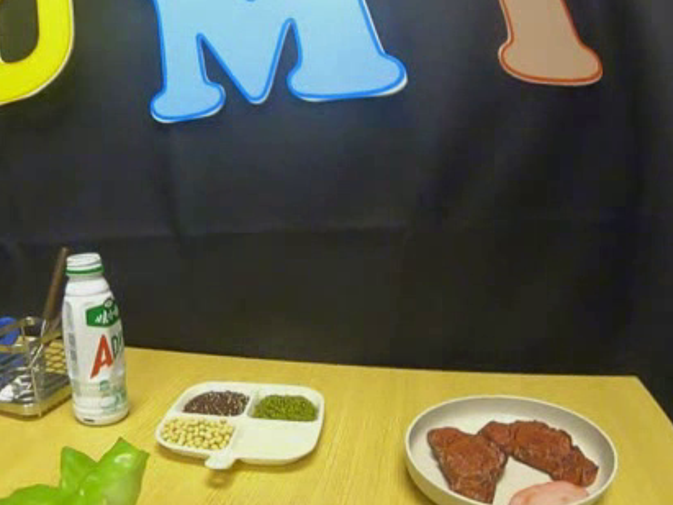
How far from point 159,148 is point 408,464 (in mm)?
564

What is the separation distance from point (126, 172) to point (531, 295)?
595 mm

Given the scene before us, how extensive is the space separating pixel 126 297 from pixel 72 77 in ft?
1.332

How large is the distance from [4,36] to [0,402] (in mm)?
702

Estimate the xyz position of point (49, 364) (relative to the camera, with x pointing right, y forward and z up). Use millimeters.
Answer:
(-328, 544, -150)

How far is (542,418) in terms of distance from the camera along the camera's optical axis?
20.05 inches

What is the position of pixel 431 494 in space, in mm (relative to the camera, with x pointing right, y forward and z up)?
(93, 387, -206)

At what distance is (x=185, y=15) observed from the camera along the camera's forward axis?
0.683 m

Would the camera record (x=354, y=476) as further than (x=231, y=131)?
No

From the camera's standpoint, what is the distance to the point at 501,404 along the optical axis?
54.1 centimetres

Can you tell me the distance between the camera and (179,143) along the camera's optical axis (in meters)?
0.713

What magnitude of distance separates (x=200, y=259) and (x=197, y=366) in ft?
0.556

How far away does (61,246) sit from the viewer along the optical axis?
75.9 centimetres

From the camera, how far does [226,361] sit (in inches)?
28.23

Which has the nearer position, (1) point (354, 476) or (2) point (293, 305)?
(1) point (354, 476)

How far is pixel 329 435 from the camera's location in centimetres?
51.1

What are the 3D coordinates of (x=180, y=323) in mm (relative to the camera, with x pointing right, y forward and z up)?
(-224, 748, -119)

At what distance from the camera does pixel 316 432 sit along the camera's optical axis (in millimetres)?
492

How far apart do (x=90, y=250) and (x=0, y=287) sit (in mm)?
213

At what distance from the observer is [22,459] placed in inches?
16.15

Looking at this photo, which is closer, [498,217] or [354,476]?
[354,476]
